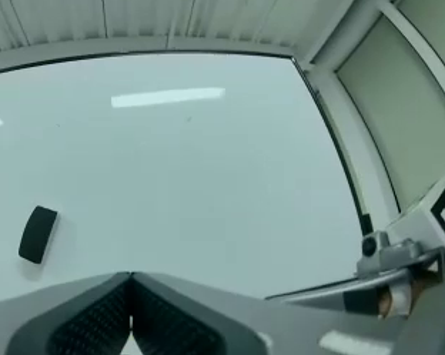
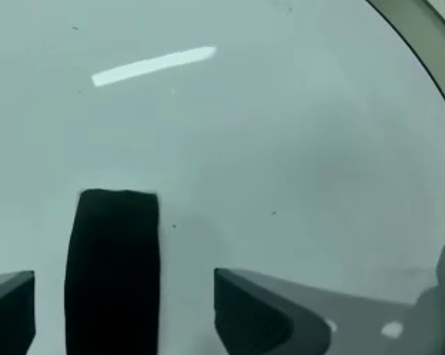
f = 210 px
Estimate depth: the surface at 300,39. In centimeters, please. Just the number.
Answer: 27.3
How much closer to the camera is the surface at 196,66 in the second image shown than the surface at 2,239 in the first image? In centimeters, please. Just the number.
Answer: 6.8
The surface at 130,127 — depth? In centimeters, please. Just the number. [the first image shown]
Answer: 44.6
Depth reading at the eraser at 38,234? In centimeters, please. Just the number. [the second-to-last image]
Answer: 27.8
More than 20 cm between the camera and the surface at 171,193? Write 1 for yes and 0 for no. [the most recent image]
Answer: 0
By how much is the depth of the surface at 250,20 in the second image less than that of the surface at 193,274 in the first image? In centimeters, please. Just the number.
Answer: 13.4
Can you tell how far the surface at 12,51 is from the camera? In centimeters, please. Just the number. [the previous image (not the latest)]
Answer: 100.7
